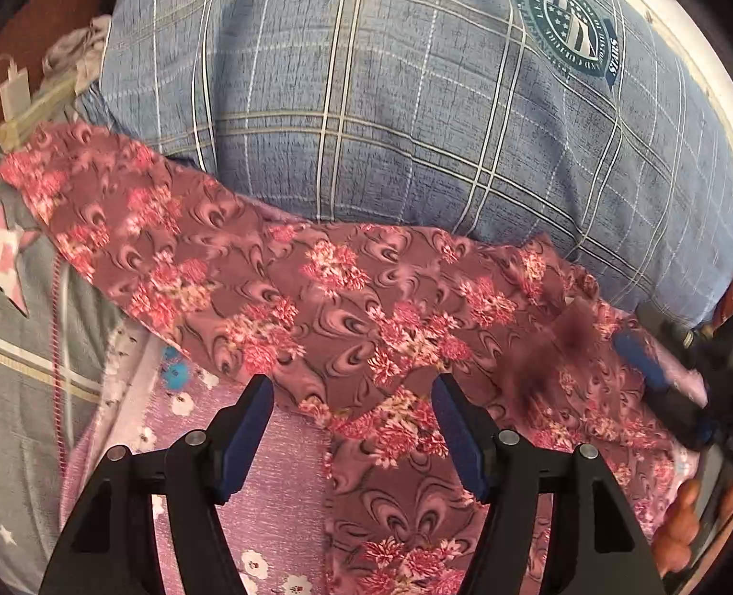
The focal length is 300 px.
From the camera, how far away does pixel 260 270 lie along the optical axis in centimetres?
20.9

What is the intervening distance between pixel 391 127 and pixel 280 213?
0.126 metres

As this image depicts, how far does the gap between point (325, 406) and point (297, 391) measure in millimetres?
18

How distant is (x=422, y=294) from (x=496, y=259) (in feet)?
0.310

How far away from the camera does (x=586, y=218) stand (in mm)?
251

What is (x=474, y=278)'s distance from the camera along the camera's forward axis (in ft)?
0.847

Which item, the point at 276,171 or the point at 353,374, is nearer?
the point at 353,374

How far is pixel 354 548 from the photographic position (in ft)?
0.377

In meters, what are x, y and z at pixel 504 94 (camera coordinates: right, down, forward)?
(0.118, -0.173, 0.186)

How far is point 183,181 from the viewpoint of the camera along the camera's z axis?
20.5 cm

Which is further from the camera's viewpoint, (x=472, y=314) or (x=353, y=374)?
(x=472, y=314)

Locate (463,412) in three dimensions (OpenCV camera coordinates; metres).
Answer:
(0.031, 0.036, 0.084)

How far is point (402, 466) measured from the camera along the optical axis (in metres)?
0.146

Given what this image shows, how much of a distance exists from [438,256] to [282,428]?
0.194 meters

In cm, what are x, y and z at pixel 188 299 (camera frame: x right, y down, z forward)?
(-11.4, 0.1, 16.5)

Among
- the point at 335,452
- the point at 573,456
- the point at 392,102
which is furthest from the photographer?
the point at 392,102

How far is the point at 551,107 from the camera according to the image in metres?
0.184

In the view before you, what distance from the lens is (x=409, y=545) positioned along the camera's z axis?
0.117 m

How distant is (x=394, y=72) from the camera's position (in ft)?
0.597

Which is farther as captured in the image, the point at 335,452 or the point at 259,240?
the point at 259,240

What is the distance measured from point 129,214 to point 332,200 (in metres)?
0.180

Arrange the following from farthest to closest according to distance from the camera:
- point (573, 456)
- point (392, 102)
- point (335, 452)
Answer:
1. point (392, 102)
2. point (335, 452)
3. point (573, 456)

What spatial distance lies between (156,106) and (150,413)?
0.817ft
